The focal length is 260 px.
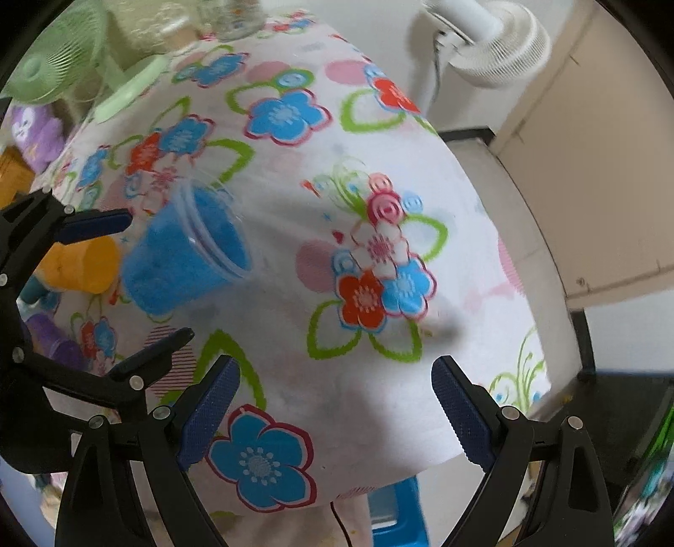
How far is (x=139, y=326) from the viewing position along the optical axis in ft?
0.560

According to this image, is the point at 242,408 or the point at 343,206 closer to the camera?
the point at 242,408

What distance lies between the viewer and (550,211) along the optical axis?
32.37 inches

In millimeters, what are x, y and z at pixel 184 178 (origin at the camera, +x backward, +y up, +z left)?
(-193, 100, 138)

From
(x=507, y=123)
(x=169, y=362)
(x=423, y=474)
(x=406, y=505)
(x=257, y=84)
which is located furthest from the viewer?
(x=507, y=123)

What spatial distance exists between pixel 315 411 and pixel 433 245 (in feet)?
0.463

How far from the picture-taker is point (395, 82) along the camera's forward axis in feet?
1.945

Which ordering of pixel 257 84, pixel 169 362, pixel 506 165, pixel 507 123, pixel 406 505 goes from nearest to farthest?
pixel 169 362
pixel 257 84
pixel 406 505
pixel 507 123
pixel 506 165

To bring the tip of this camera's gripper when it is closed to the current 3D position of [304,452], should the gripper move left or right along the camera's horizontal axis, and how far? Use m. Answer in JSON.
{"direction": "left", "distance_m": 0.022}

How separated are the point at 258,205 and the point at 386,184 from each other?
9.8 cm

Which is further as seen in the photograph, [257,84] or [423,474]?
[423,474]

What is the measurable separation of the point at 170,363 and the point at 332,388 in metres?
0.100

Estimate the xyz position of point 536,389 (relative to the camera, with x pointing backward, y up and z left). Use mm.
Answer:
(-153, -84, -167)

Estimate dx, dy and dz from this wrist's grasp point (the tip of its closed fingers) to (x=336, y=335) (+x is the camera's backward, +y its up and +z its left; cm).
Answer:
(-3.7, 0.5, 0.0)

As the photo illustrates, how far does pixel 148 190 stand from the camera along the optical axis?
194mm

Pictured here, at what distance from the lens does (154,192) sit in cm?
19.3

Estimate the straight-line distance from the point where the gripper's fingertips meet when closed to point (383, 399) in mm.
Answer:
56

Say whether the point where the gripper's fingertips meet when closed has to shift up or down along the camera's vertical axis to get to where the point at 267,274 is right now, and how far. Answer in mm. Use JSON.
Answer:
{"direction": "up", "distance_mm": 45}

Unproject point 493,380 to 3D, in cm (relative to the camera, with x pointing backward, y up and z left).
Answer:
(-15.7, -6.8, -11.7)

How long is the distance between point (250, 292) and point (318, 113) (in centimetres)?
17.4

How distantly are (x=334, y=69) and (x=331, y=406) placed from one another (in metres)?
0.332

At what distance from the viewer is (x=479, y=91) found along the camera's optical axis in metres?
0.676

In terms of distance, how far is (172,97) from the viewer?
0.730ft

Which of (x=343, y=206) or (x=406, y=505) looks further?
(x=406, y=505)

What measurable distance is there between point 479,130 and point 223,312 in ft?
4.520

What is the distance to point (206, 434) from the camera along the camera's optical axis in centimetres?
7.6

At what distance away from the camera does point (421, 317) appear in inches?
6.57
